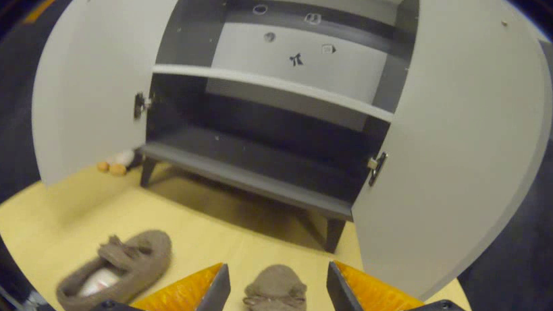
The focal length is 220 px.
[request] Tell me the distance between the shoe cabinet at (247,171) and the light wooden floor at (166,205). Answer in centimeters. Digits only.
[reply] 19.9
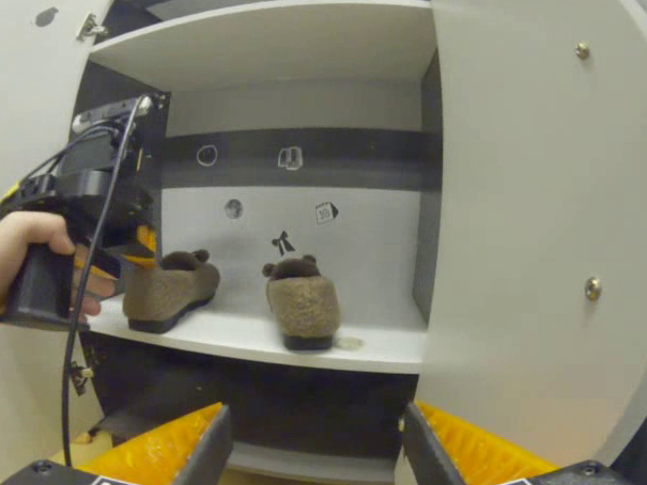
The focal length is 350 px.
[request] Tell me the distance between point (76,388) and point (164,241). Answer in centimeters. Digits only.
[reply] 38.3
